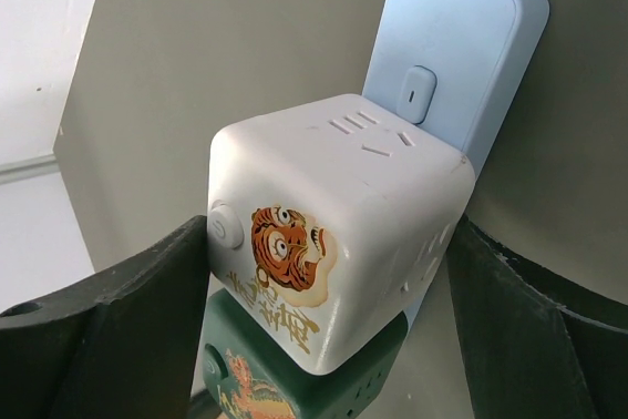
Which of the white plug cube near x=338, y=202 or the green socket cube near x=254, y=381 leaves more empty space between itself and the bottom of the image? -> The white plug cube.
Scanning the photo from top to bottom, which of the green socket cube near x=254, y=381 or the white plug cube near x=338, y=202 would you reach first? -> The white plug cube.
